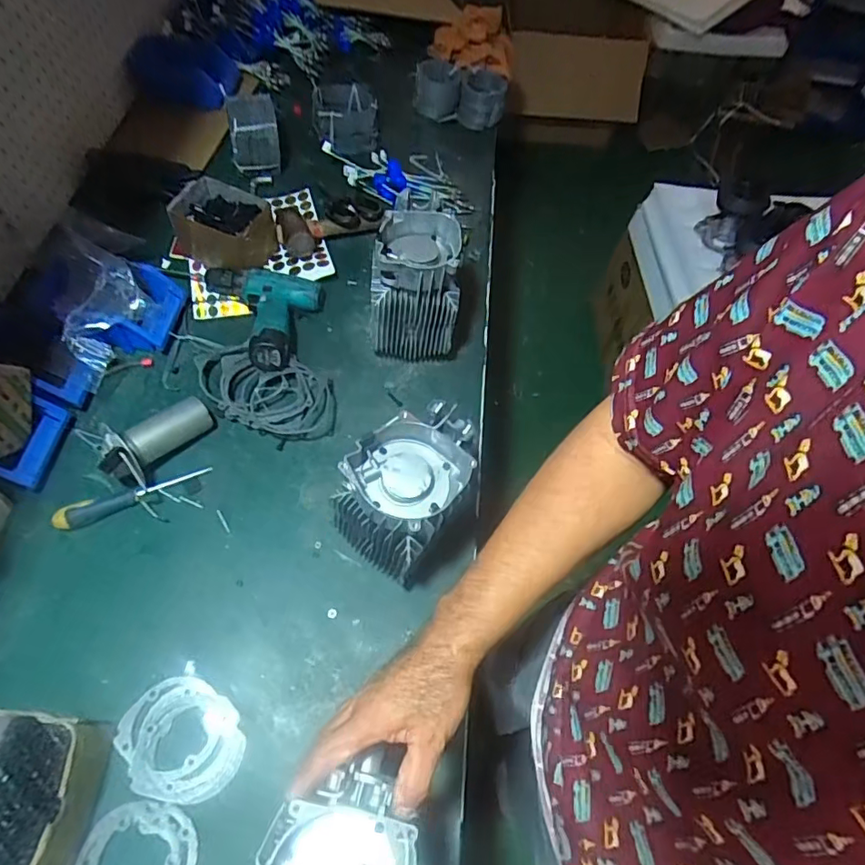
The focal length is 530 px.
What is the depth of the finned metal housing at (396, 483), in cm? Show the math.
Opposite edges: (454, 405), (357, 552)
True size: about 21.2 cm
Size in the image = sqrt((454 - 357)^2 + (552 - 405)^2) = 176 px
Depth = focal length * true size / size in the image = 530 * 21.2 / 176 = 63.8 cm
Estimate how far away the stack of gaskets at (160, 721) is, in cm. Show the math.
Opposite edges: (184, 672), (183, 806)
True size: about 14.7 cm
Size in the image = sqrt((184 - 183)^2 + (806 - 672)^2) = 134 px
Depth = focal length * true size / size in the image = 530 * 14.7 / 134 = 58.1 cm
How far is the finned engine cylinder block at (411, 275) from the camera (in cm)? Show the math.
Opposite edges: (406, 189), (397, 360)
True size: about 25.8 cm
Size in the image = sqrt((406 - 397)^2 + (360 - 189)^2) = 171 px
Depth = focal length * true size / size in the image = 530 * 25.8 / 171 = 80.0 cm
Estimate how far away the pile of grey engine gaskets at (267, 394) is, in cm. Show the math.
Opposite edges: (198, 376), (336, 412)
True size: about 21.3 cm
Size in the image = sqrt((336 - 198)^2 + (412 - 376)^2) = 143 px
Depth = focal length * true size / size in the image = 530 * 21.3 / 143 = 78.9 cm
